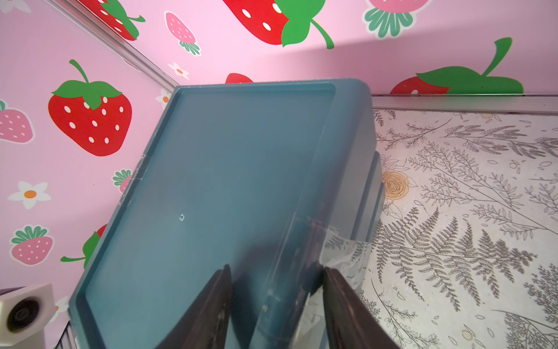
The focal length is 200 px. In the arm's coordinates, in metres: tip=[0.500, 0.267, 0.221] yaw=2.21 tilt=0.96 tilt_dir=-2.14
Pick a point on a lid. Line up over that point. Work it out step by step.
Lid: pixel (226, 181)
Spot straight below the gripper: (276, 283)
Offset right in the picture ~ -0.035 m
Offset up in the picture ~ 0.053 m
Picture right, in the arm's axes = (cos(yaw), sin(yaw)) = (cos(2.21), sin(2.21)) = (-0.597, 0.803)
Picture up, in the arm's axes = (-sin(yaw), cos(yaw)) = (-0.803, -0.597)
Move = offset right * picture right + offset up * picture up = -0.035 * (-0.597, 0.803) + 0.053 * (-0.803, -0.597) = (-0.022, -0.060) m
Goal = tip + move = (0.500, 0.267) + (-0.022, -0.060) = (0.478, 0.207) m
Length of the move = sqrt((-0.022)**2 + (-0.060)**2) = 0.064 m
Lined up before moving (within 0.02 m)? 0.064 >= 0.02, so no
